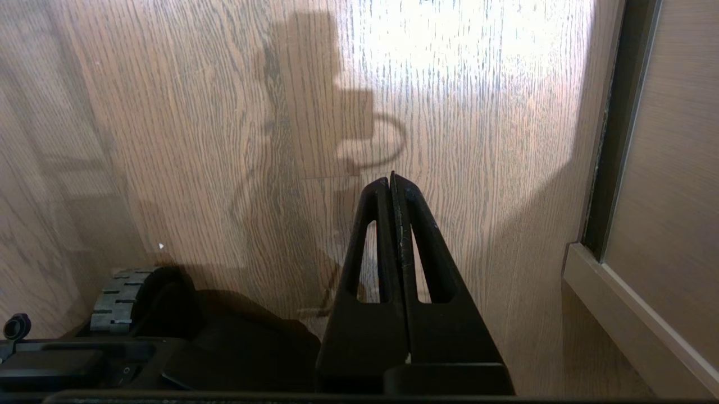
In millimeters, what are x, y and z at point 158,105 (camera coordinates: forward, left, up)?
(448, 246, 114)

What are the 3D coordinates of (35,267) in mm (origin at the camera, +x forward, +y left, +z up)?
(552, 494, -109)

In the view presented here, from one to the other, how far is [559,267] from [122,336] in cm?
57.6

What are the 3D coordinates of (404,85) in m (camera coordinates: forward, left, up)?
(0.432, -0.057, 0.135)

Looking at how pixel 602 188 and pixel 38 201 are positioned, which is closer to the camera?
pixel 602 188

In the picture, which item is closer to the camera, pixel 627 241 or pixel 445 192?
pixel 627 241

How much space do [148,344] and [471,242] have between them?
0.414 m

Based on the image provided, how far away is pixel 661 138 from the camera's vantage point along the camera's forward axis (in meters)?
0.334

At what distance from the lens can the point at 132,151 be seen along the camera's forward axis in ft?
1.550

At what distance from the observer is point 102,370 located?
0.350m

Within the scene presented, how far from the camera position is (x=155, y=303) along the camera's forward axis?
46.0 cm

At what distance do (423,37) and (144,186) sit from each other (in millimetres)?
410

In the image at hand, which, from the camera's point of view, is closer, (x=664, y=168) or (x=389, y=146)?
(x=664, y=168)

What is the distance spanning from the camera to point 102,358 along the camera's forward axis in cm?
35.4

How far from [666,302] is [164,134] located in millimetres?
586

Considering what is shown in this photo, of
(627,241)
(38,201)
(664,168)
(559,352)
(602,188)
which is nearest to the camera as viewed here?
(664,168)

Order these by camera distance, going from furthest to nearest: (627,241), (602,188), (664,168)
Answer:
(602,188), (627,241), (664,168)

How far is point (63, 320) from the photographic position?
59.0 cm

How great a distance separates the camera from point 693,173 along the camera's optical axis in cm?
30.0

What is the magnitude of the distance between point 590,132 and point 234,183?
46.3 cm

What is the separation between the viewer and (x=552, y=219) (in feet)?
1.628

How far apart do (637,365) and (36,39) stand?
2.469 ft

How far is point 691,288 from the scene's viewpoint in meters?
0.306
